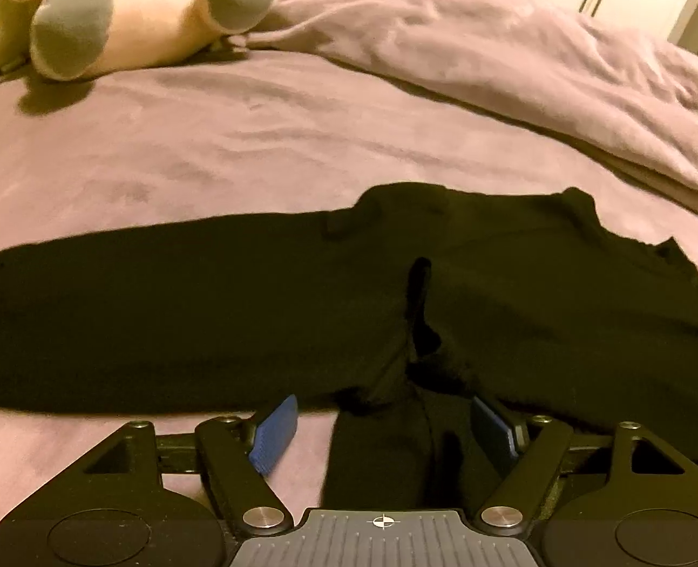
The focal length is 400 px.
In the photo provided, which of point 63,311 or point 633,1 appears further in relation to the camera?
point 633,1

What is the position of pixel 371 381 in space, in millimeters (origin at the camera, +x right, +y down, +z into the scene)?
(10, 43, 172)

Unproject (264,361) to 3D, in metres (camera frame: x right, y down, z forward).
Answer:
(-0.037, 0.033, 0.171)

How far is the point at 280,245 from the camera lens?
22.6 centimetres

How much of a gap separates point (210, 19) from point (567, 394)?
1.582ft

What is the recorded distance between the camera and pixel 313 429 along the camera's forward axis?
0.17 m

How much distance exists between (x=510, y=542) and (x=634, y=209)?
46.1 cm

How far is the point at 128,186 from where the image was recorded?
0.804 ft

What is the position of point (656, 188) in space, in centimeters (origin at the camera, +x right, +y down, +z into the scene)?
(42.1, -14.0, 42.8)

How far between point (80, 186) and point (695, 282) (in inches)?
20.90

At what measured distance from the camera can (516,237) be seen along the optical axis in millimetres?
262

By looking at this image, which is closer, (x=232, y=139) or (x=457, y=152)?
(x=232, y=139)

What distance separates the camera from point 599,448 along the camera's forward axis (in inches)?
3.02

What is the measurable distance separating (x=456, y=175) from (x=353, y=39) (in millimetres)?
255

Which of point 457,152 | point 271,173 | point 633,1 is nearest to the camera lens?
point 271,173

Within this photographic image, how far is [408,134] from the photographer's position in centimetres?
34.8

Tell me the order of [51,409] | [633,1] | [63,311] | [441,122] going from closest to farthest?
1. [51,409]
2. [63,311]
3. [441,122]
4. [633,1]

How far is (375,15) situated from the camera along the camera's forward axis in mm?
425

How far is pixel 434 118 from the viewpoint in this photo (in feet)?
1.30

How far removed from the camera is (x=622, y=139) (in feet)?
1.32

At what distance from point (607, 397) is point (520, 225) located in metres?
0.14

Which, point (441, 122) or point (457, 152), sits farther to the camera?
point (441, 122)

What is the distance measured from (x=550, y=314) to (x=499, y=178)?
16.2 cm
